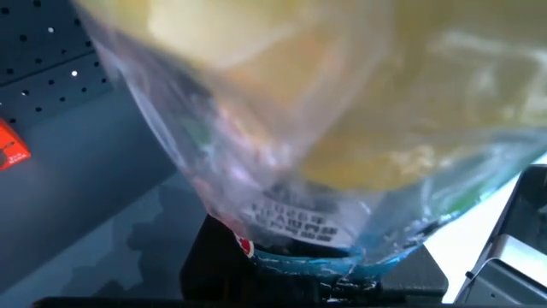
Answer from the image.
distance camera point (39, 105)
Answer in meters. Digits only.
0.295

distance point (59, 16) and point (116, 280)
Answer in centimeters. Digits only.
24.4

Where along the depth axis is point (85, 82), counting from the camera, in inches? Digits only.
12.5

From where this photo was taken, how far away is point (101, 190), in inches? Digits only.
10.9

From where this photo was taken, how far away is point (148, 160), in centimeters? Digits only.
30.6

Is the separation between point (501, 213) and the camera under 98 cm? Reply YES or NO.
YES

